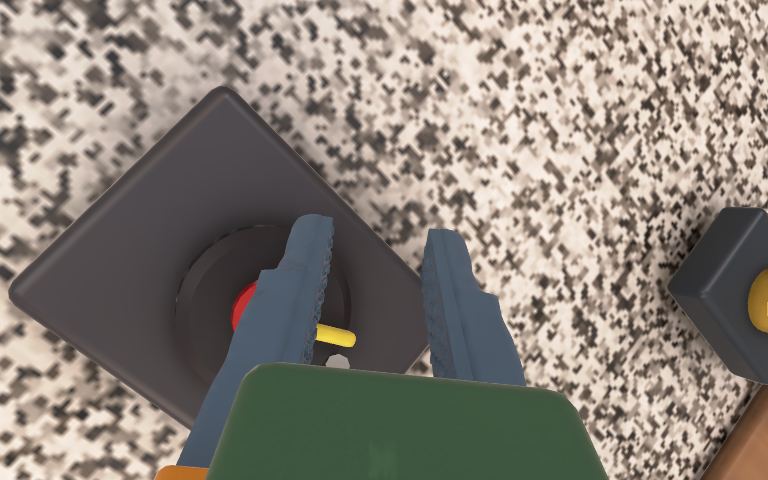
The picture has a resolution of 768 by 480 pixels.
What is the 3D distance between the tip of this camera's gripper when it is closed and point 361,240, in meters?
0.039

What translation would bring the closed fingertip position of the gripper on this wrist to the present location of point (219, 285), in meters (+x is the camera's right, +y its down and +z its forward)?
(-0.052, 0.013, 0.007)

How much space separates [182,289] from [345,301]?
0.180 ft

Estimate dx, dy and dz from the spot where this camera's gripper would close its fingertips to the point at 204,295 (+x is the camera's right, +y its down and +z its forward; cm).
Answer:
(-5.6, 1.6, 0.5)

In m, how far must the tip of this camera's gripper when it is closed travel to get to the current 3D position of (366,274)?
0.042

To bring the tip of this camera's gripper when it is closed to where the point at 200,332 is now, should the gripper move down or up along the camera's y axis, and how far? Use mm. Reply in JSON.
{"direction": "down", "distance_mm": 28}

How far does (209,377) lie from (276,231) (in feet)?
0.174

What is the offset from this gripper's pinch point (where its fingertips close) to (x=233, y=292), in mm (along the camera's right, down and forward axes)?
(-47, 15, 8)

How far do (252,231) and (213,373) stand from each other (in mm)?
48

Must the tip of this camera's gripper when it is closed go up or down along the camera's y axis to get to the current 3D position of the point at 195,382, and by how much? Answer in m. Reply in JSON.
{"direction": "down", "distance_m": 0.048}

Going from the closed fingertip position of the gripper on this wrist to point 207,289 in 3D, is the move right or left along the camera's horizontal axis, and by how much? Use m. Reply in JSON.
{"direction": "left", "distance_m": 0.055}

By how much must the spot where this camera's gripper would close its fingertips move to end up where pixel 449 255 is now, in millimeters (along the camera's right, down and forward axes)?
(20, 2, -20)

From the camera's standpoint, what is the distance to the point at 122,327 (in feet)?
0.586

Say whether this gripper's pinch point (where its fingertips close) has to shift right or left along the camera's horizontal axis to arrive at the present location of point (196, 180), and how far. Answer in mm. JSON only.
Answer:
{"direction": "left", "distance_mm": 62}

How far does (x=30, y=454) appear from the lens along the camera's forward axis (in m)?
0.204

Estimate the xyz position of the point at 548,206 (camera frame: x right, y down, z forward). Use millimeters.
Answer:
(86, -17, 282)

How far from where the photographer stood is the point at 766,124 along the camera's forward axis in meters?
0.338

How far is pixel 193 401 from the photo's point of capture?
0.620 feet

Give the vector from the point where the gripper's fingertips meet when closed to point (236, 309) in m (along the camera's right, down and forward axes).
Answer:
(-0.045, 0.020, 0.004)

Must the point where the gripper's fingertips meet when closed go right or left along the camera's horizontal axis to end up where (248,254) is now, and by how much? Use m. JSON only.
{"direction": "left", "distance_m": 0.043}
